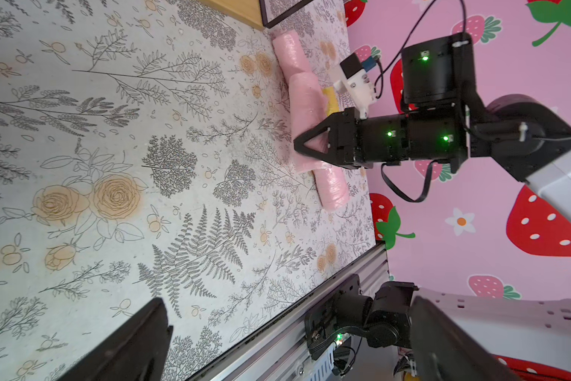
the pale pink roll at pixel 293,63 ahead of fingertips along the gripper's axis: 38.7 centimetres.
